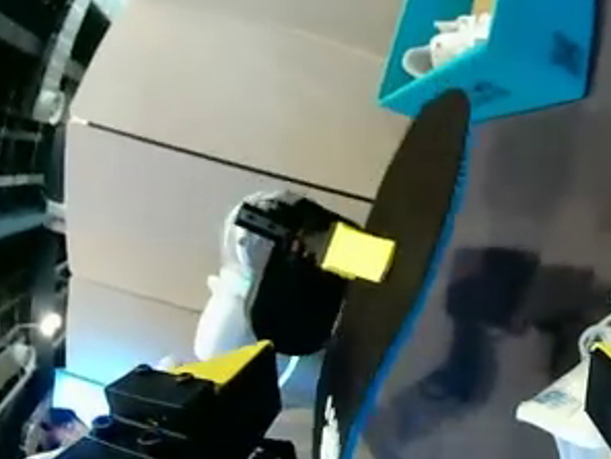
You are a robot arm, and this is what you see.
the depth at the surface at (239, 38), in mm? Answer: Looks like 1696 mm.
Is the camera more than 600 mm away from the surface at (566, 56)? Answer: No
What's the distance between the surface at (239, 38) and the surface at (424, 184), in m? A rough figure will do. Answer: ~1.71 m
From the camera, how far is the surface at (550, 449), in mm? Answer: Around 342 mm.
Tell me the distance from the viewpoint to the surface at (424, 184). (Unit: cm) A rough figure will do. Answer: Maybe 21 cm.
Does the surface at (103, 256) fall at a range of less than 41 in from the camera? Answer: No
